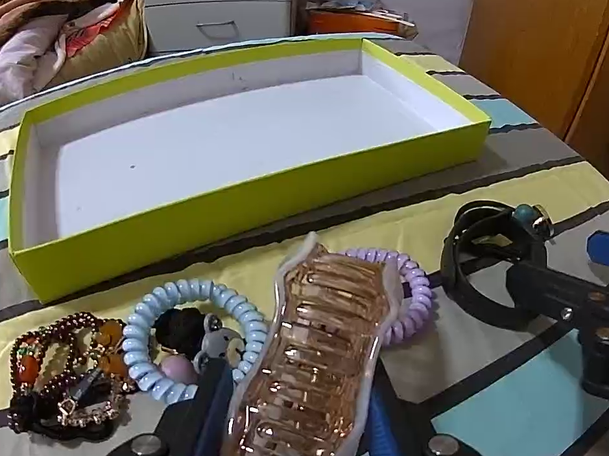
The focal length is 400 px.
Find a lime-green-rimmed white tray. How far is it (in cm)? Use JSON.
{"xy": [152, 164], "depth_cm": 22.0}
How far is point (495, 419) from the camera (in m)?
0.134
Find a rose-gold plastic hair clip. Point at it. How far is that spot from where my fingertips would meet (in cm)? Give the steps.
Where the fingertips would meet: pixel (292, 370), depth ≈ 13.1 cm
Rose-gold plastic hair clip: pixel (299, 407), depth ≈ 9.3 cm
Forward = object depth - fingertip depth = 9.3 - 13.1 = -3.8 cm
Right of the fingertips ≈ 0.2 cm
Down from the fingertips ≈ 0.0 cm
Distance = √(forward² + right² + down²) = √((-3.8)² + 0.2² + 0.0²) = 3.8 cm
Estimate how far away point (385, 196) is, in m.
0.214
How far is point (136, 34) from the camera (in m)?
0.850
